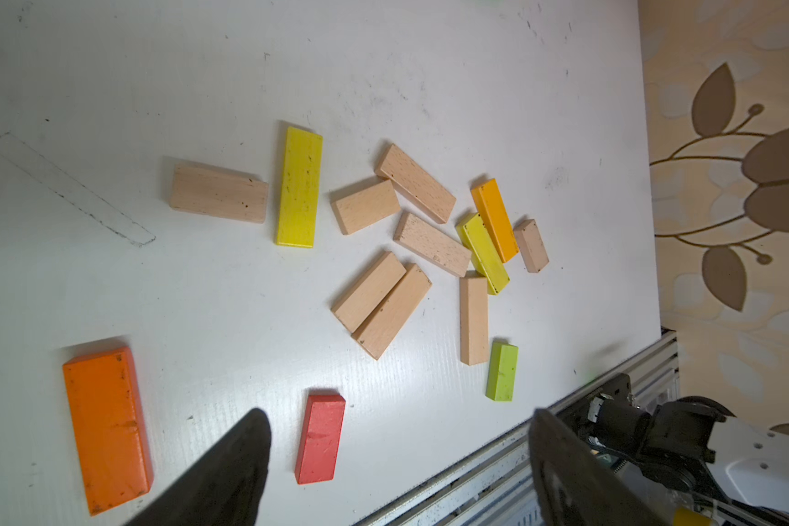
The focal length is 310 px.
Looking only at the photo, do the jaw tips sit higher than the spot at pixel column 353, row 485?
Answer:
Yes.
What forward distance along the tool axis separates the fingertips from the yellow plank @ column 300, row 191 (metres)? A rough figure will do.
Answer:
0.18 metres.
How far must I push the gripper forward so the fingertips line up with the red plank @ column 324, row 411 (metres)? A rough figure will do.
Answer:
0.11 metres.
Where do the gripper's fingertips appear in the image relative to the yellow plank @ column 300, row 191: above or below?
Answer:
Below.
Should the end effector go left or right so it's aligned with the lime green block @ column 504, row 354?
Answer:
Right.
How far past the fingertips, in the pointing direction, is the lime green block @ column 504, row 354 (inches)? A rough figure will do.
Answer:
8 inches.
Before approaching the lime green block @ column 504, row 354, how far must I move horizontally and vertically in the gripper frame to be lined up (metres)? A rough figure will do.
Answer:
0.12 metres to the right, then 0.17 metres down.
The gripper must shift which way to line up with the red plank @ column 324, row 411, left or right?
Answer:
Left.
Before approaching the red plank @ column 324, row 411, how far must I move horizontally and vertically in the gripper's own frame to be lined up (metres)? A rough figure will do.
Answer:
0.06 metres to the left, then 0.13 metres down.
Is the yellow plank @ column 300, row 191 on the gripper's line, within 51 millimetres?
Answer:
No.
